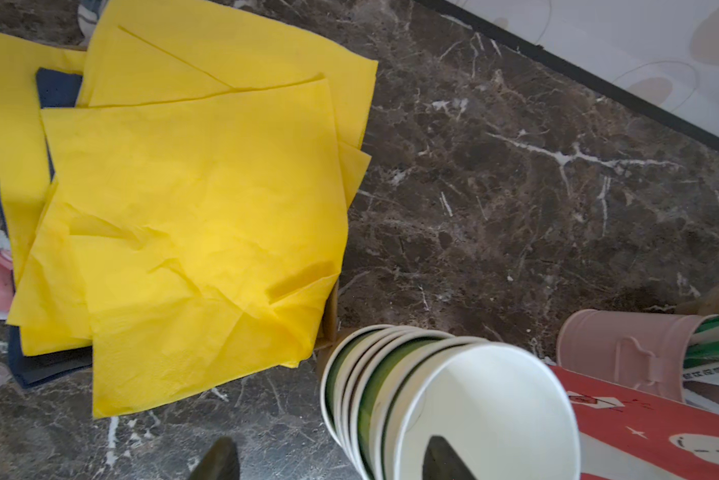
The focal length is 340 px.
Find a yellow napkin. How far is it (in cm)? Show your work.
Pixel: (206, 185)
Endpoints: (186, 101), (233, 378)
Apparent size = sqrt((233 - 186)^2 + (378 - 101)^2) = 281 px
Physical size: about 19.0 cm
Depth = focal length * physical size / apparent size = 340 * 19.0 / 281 = 23.0 cm
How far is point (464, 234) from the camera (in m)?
0.36
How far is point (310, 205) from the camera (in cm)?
27.0
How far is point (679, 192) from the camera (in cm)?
43.7
